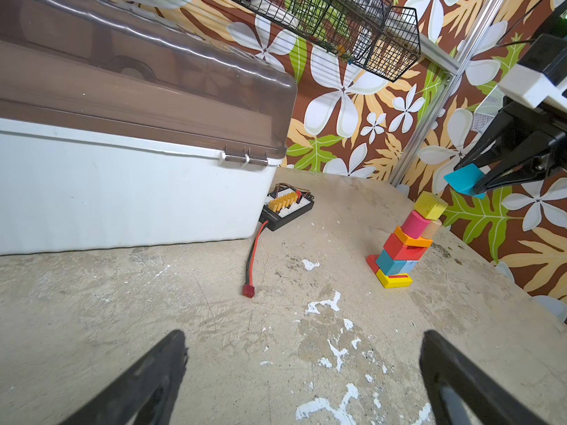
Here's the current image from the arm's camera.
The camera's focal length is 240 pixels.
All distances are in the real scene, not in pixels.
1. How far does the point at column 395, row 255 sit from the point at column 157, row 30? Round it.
About 38cm apart.
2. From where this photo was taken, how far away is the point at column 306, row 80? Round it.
Roughly 58cm.
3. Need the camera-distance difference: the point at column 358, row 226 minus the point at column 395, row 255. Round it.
The point at column 358, row 226 is farther by 15cm.
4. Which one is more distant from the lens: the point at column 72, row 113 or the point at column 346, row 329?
the point at column 346, row 329
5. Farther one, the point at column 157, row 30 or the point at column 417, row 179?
The point at column 417, row 179 is further away.
